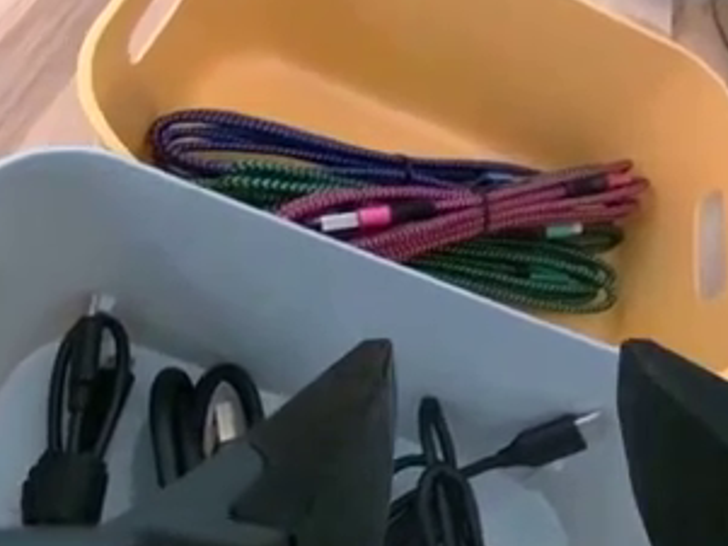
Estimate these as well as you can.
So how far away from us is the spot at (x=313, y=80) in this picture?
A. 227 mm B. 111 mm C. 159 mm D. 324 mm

D.

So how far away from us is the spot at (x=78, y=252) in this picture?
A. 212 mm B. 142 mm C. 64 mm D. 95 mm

A.

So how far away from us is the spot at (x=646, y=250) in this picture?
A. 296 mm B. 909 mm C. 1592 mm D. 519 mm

A.

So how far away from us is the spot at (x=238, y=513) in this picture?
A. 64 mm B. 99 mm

A.

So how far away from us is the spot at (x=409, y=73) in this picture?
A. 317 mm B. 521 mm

A.

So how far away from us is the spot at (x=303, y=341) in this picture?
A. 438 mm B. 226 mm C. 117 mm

B.

